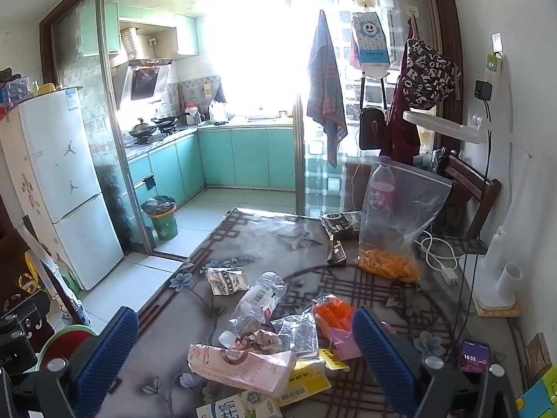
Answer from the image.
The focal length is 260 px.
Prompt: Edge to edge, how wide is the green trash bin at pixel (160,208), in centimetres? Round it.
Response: Somewhere near 23 centimetres.

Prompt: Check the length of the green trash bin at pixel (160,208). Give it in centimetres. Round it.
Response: Around 39 centimetres long.

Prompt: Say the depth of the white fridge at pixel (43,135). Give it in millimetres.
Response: About 1180 millimetres from the camera.

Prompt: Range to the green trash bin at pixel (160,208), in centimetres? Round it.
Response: The camera is 213 centimetres from the green trash bin at pixel (160,208).

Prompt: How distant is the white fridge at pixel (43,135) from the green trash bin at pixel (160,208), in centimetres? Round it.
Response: Approximately 117 centimetres.

